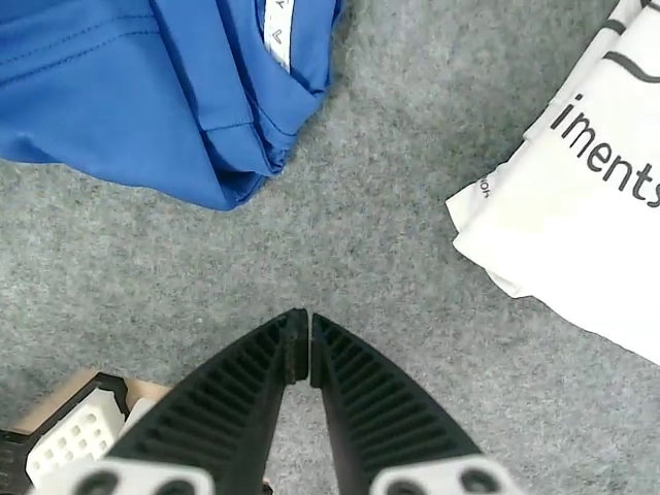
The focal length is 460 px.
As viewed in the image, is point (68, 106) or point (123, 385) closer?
point (68, 106)

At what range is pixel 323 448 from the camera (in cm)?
27.5

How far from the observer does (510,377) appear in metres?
0.269

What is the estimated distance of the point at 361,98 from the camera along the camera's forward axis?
214 mm

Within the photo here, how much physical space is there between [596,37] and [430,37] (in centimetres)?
7.3

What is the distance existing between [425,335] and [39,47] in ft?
0.729

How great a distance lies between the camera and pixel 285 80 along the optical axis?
7.55 inches

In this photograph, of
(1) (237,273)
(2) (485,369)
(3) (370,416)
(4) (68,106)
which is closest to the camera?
(3) (370,416)

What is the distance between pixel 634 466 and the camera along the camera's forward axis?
29.8 cm

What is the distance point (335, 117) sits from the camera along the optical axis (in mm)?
216

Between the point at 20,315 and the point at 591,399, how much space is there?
32.0 centimetres

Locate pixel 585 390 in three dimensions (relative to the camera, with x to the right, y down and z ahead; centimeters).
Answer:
(14.5, 8.4, 27.6)

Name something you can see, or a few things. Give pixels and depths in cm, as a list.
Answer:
- folded white shirt (578, 206): 21.4 cm

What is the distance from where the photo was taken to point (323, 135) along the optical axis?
0.218 m

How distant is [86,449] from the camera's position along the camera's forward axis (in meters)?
0.243

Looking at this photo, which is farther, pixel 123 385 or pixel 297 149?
pixel 123 385

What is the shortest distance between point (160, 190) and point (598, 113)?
192mm

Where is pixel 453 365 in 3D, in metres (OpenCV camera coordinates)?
(0.064, 0.067, 0.264)
